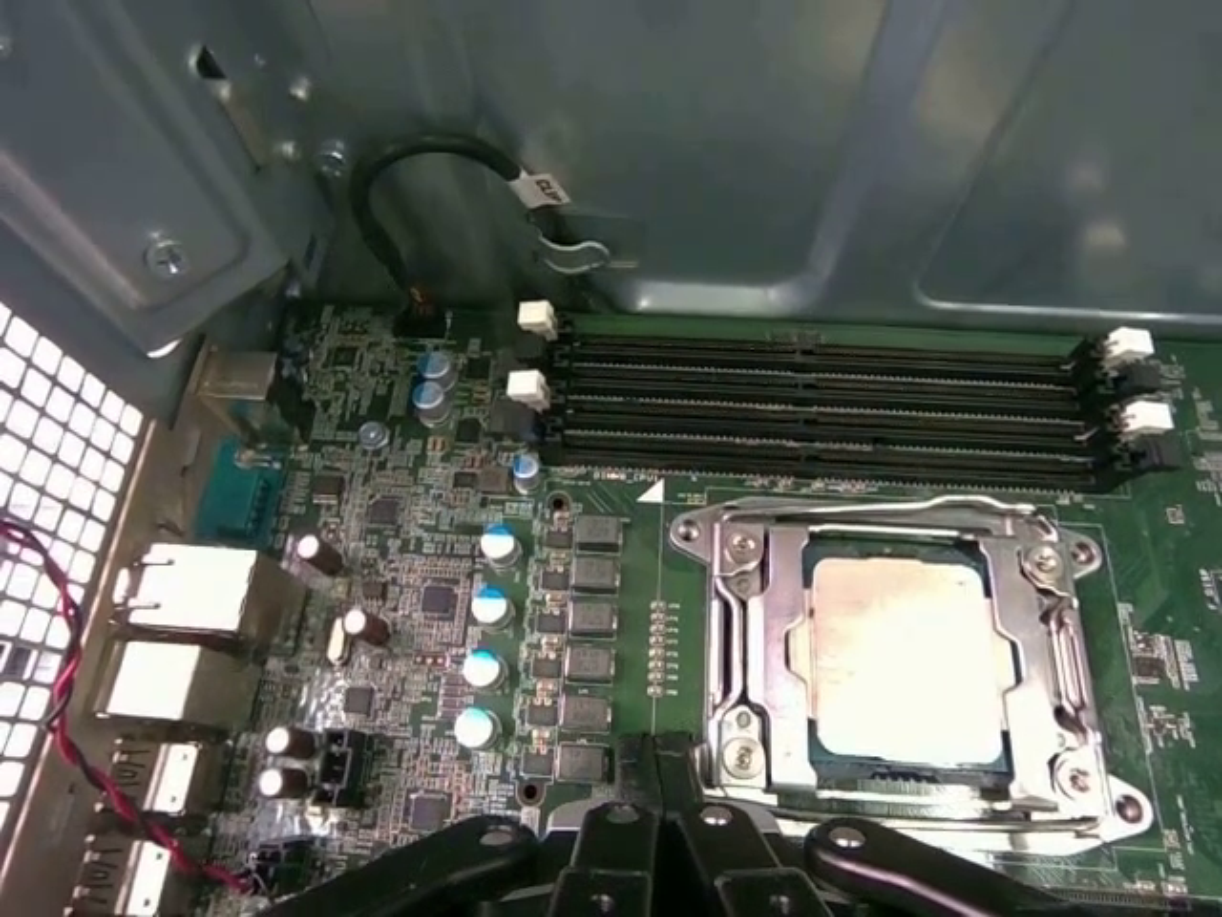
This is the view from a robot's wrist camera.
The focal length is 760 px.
(1) I'm curious how wide the cpu is.
Solution: ~0.045 metres
(2) Quick one: depth of the green motherboard?
Solution: ~0.185 metres
